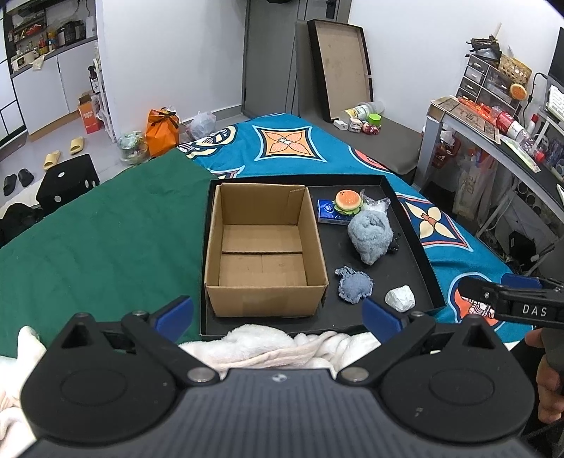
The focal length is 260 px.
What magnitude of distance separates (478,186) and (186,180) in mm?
923

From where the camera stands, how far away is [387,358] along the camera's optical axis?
6.4cm

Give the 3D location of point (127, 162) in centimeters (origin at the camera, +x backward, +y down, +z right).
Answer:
(-129.6, -41.9, -86.7)

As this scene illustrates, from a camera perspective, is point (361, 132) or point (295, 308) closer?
point (295, 308)

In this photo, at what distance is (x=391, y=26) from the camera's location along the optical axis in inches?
29.68

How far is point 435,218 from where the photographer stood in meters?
0.550

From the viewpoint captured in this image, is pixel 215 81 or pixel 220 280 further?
pixel 215 81

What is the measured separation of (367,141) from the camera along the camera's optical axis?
83.6cm

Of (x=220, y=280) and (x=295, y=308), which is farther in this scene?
(x=220, y=280)

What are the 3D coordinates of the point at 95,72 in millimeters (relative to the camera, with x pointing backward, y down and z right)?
(-1104, -1018, -1140)

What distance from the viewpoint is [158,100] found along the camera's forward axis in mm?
1345

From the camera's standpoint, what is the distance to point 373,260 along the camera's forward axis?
435mm

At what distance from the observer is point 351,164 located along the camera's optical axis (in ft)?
2.161

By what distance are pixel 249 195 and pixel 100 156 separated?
1496 millimetres

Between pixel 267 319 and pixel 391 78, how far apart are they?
1.094 metres

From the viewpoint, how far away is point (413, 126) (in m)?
0.962

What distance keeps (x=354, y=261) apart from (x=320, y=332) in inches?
6.40

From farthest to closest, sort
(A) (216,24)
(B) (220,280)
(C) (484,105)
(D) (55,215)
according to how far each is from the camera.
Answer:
(A) (216,24) > (C) (484,105) > (D) (55,215) > (B) (220,280)

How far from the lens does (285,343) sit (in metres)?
0.298

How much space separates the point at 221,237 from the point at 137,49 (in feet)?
4.490

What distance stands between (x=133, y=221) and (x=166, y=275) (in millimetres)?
164

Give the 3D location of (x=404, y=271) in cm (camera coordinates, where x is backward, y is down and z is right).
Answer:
(-45.5, 6.9, 24.0)

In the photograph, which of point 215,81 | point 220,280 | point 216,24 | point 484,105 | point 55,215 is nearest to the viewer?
point 220,280
